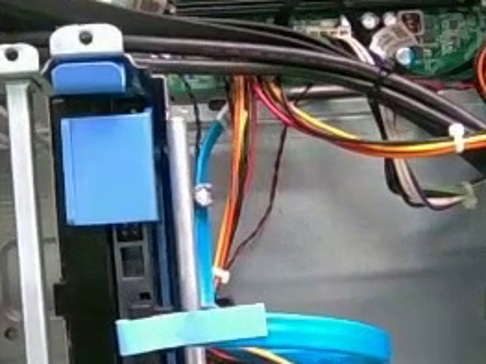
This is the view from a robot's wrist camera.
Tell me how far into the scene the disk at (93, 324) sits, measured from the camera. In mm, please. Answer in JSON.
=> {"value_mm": 178}
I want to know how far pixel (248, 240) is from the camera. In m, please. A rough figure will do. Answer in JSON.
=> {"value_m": 0.33}
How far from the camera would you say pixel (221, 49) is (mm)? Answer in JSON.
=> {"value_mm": 254}
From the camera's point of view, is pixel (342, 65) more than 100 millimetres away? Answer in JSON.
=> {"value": true}
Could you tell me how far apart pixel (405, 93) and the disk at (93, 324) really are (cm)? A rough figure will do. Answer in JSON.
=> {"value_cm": 14}
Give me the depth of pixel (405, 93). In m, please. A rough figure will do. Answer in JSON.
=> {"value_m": 0.26}
